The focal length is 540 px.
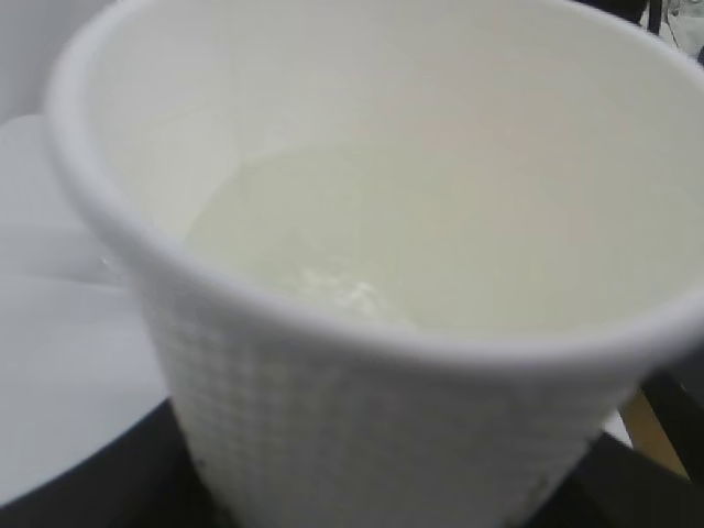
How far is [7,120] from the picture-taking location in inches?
23.66

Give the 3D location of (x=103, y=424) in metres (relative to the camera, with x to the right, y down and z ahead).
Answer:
(-0.137, 0.098, 0.302)

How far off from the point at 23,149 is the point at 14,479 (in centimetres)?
39.0

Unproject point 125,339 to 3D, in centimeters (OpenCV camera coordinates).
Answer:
(-14.7, 6.1, 35.5)

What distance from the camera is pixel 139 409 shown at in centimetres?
30.8

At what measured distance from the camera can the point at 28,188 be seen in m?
0.49

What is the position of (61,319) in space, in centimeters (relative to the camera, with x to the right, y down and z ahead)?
(-19.4, 4.9, 36.3)

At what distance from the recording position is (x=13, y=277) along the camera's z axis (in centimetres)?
39.1

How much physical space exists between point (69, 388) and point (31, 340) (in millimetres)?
52

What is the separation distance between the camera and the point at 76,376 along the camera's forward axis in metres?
0.33

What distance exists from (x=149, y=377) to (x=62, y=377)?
0.165 ft

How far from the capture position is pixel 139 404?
311 millimetres

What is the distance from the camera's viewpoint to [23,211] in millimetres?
460

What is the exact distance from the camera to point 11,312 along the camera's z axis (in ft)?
1.19

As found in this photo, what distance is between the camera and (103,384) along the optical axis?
1.061 ft
